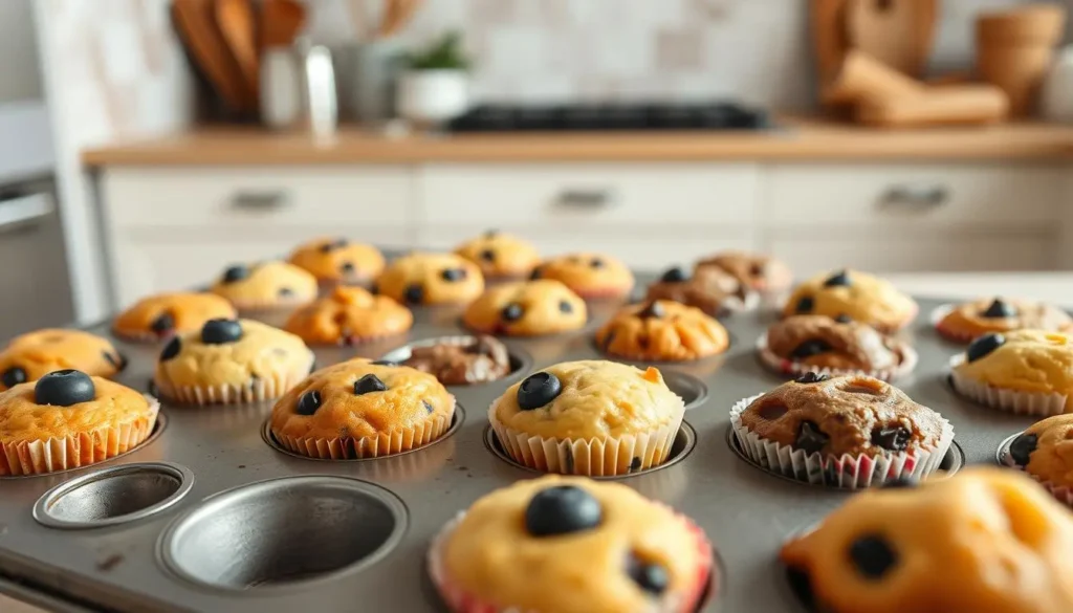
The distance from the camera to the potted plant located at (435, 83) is 9.2 ft.
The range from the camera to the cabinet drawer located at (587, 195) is 8.3 ft.
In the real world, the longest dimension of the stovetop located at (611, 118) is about 1.9 ft.
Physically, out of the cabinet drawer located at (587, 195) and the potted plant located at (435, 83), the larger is the cabinet drawer.
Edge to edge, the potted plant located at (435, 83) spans 0.4 ft.
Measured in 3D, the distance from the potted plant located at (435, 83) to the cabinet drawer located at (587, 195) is 1.5 ft.
